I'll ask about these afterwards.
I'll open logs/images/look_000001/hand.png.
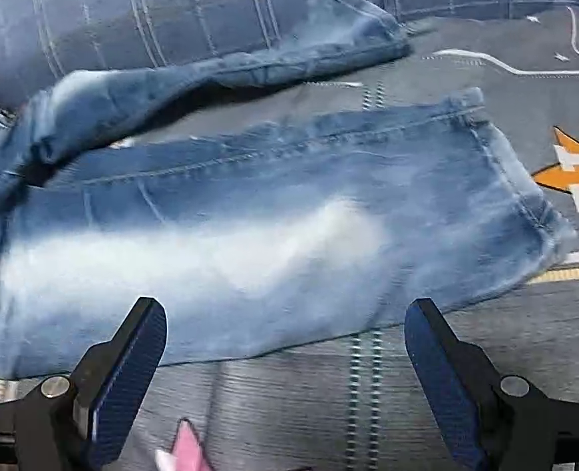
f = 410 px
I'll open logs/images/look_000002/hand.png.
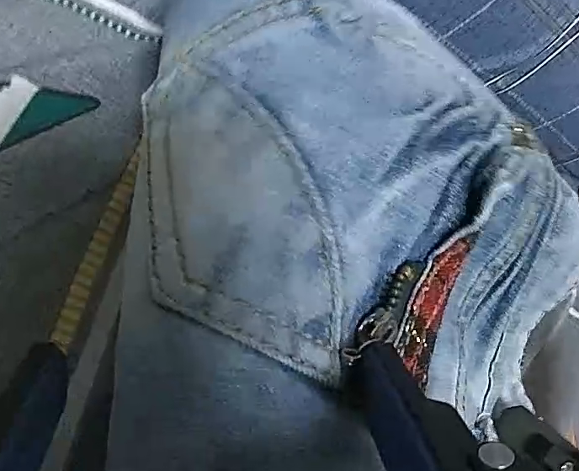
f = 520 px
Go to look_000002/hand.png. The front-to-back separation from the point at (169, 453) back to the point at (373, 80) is 32 millimeters.
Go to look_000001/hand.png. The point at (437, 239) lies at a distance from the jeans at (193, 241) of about 145 millimeters.
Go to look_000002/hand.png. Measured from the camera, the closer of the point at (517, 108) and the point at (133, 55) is the point at (133, 55).
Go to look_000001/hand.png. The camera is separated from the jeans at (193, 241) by 252 millimeters.
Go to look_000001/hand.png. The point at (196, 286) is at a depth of 230 millimeters.
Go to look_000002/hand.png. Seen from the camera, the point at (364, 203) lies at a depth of 120 millimeters.
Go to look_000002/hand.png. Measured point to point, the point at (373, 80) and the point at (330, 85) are 14 millimeters apart.
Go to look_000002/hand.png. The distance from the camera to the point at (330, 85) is 124 millimeters.
